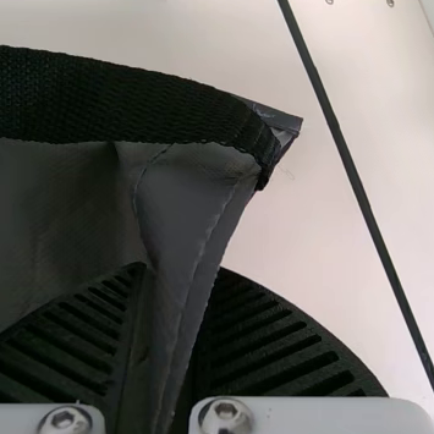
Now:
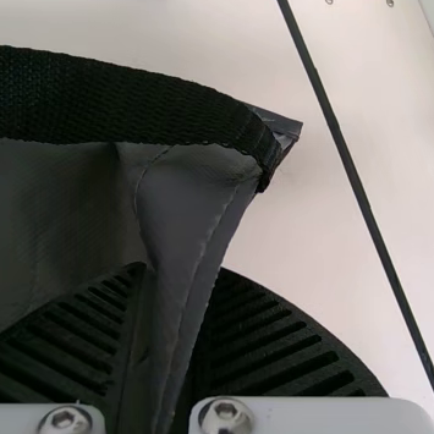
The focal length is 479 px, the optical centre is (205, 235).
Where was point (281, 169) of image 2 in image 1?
[281, 166]
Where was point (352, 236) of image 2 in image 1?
[352, 235]
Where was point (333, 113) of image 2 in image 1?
[332, 111]
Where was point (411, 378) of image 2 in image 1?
[411, 378]
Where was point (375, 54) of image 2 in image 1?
[375, 53]
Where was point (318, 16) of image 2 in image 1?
[318, 16]
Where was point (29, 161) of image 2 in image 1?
[29, 160]
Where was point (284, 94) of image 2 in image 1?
[284, 92]
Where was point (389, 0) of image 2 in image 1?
[389, 0]
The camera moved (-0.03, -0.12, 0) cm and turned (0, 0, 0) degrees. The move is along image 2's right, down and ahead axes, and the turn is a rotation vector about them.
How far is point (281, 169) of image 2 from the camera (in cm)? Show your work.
Match in image 1: (281, 166)
Lens distortion: small
With the camera's turn undone = (281, 166) rotated by (0, 0, 0) degrees = (281, 166)
Parallax in y = 166 - 169 = -3 px, too small to triangulate
Depth ~ 49.9 cm
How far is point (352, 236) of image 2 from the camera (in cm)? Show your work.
Match in image 1: (352, 235)
Lens distortion: small
With the camera's turn undone = (352, 235) rotated by (0, 0, 0) degrees = (352, 235)
Parallax in y = 235 - 236 = -1 px, too small to triangulate
Depth ~ 53.1 cm
